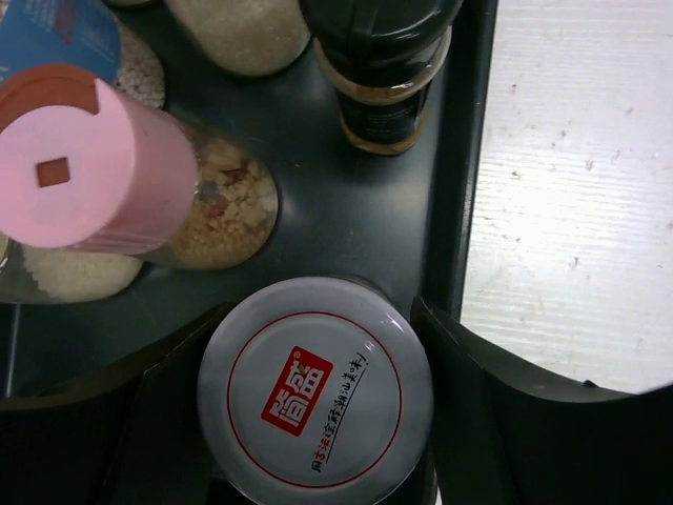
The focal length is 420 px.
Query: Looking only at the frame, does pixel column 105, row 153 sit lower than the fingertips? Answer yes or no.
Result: no
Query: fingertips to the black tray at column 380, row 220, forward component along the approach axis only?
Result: approx. 6.0 cm
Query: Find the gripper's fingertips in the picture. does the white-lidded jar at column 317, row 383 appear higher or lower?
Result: lower
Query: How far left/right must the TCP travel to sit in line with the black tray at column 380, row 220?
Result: 2.5 cm to the right
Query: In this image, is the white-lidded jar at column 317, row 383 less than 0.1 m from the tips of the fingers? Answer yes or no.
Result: yes
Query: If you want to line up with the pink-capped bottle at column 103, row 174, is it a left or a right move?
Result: left
